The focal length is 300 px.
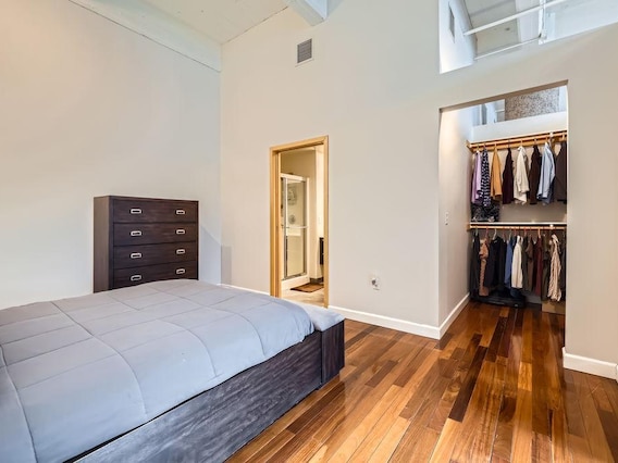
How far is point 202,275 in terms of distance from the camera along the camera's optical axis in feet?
13.8

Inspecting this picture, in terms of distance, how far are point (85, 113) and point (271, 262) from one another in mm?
2544

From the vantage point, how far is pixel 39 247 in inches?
113

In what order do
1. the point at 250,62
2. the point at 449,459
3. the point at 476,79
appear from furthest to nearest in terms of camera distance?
the point at 250,62, the point at 476,79, the point at 449,459

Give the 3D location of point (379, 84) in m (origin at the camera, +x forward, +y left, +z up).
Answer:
(2.90, -0.68, 1.42)

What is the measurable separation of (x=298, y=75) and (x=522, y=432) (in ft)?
12.0

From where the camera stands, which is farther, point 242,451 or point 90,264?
point 90,264

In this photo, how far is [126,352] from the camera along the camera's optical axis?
113cm

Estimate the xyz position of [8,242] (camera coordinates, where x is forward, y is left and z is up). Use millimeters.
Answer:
(2695, 2656, -101)

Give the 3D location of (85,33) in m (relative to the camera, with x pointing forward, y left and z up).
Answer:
(3.14, 2.30, 2.05)

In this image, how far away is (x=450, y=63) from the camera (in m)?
2.97

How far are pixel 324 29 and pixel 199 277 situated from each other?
340cm

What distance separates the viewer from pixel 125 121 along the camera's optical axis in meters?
3.47

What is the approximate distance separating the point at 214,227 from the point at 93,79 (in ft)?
7.08

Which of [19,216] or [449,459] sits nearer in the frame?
[449,459]

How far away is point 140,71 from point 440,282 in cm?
404

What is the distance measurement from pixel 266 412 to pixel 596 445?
5.11ft

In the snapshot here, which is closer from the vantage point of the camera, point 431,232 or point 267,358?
point 267,358

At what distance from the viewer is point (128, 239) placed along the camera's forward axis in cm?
305

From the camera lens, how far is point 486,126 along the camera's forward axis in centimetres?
405

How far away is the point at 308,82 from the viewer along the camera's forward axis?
11.2 ft

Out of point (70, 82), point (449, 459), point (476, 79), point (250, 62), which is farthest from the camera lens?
point (250, 62)

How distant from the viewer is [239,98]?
418 centimetres
